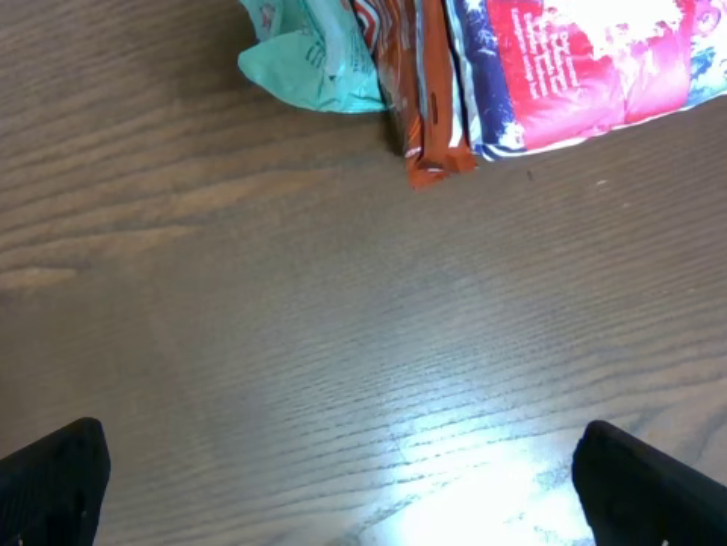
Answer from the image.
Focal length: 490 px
1. I need to know if point <388, 202> is closer than 50 cm to the camera.
a) Yes
b) No
a
2. Tell me which of point <721, 504> and point <224, 516> is more distant from the lens.
a) point <224, 516>
b) point <721, 504>
a
3. What distance separates point <647, 504> from the camera?
a) 7.7 cm
b) 15.2 cm
a
4. how far between point <652, 428> and point <224, 516>
a) 45.8 cm
b) 160.3 cm
c) 85.7 cm
d) 24.5 cm
d
5. what depth is point <444, 322> at
a) 51.9 cm
b) 98.8 cm
c) 27.3 cm
d) 14.3 cm
c
6. please estimate depth for point <55, 480>
a) 8.0 cm
b) 11.7 cm
c) 3.8 cm
d) 5.5 cm
a
7. how far is it point <721, 504> to point <55, 480>
a) 7.1 cm
b) 14.1 cm
c) 10.0 cm
d) 20.0 cm
c
8. Tell me the distance from the viewpoint to point <652, 428>.
a) 27.7 cm
b) 19.4 cm
a
